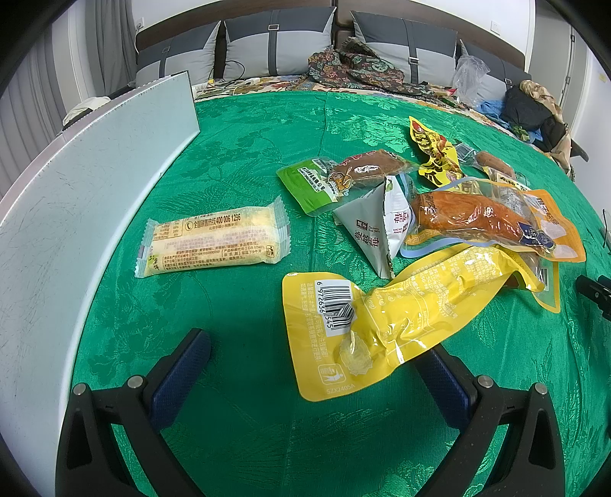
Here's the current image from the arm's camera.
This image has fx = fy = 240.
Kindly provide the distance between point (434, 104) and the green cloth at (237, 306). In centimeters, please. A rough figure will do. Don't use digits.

Ninety-five centimetres

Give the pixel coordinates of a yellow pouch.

(367, 321)

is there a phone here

No

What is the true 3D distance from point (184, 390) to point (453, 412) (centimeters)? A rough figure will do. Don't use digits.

Ten centimetres

